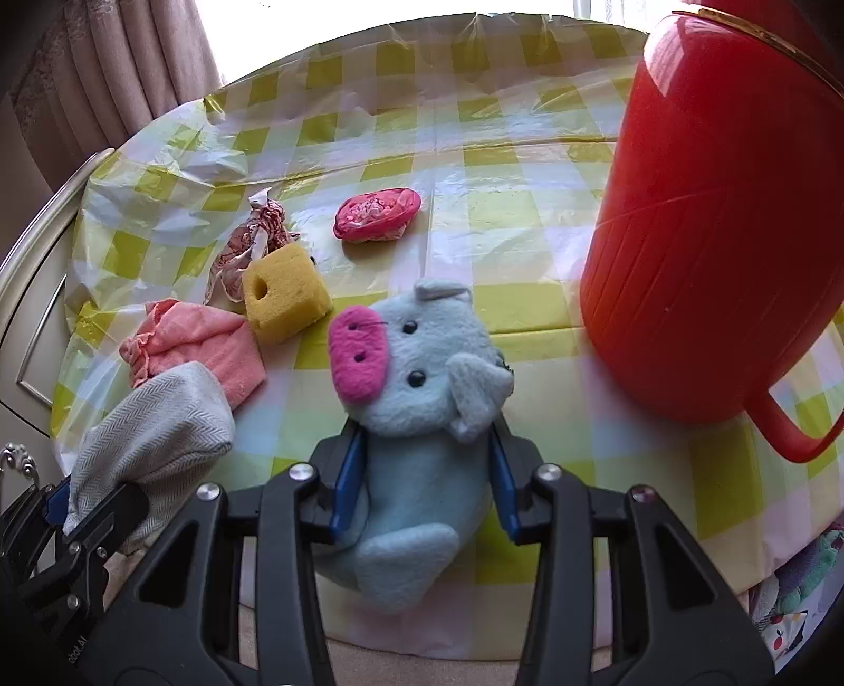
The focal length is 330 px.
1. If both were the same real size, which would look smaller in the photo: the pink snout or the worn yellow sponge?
the worn yellow sponge
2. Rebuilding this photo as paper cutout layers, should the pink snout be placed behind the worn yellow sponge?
no
